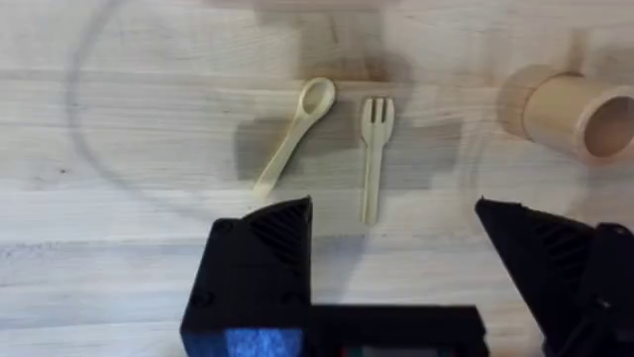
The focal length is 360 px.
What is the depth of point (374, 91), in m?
0.284
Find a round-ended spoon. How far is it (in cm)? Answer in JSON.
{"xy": [295, 133], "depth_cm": 28.5}
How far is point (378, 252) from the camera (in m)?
0.343
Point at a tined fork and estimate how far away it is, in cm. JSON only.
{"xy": [373, 158], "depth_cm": 30.5}
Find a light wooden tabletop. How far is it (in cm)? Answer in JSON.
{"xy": [118, 247], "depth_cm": 30.8}
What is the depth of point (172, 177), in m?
0.290
